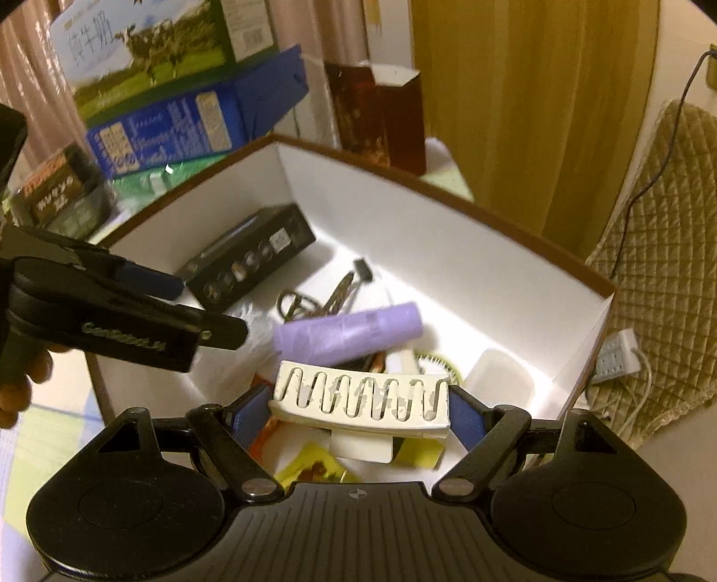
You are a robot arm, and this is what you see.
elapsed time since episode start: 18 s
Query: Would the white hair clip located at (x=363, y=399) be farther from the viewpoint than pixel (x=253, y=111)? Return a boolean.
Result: False
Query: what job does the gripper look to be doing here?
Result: It seems to be moving a white plastic item into or out of an open bin of mixed objects.
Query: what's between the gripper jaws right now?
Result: a white plastic piece with wavy slots
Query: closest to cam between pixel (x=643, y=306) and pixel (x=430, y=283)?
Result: Pixel (x=430, y=283).
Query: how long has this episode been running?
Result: It has been running for 18 s.
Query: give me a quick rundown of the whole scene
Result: A black gripper is over an open bin with a white interior and brown rim, holding a white plastic item. Inside the bin are a purple cylinder, a dark box, scissors-like handles and some small yellow items. Behind it are a few cartons, a wood-grain panel and a quilted cover with a white power strip on it.
